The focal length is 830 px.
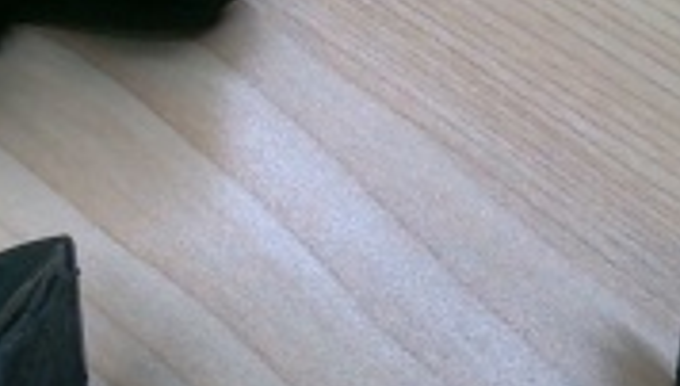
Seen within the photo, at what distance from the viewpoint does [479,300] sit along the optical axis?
112 millimetres

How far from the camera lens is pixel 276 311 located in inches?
4.31

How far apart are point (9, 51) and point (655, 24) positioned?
0.342ft

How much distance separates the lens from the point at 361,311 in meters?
0.110

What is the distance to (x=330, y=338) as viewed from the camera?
0.354 ft

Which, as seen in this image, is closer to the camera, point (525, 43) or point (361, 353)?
point (361, 353)

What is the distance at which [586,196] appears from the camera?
0.396 ft

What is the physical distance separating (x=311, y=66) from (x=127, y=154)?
32mm

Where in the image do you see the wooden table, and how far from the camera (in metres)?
[571,55], 0.134 metres

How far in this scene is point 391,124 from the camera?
0.126 m

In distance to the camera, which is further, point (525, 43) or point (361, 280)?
point (525, 43)

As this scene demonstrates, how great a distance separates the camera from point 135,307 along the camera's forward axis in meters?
0.109

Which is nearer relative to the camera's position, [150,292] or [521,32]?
[150,292]

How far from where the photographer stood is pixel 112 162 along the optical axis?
0.396ft

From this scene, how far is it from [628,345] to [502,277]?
1.8cm

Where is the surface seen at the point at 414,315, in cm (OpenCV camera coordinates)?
(1.0, 1.6, 11.0)

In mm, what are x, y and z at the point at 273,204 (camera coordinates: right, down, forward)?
(-10, 2, 118)
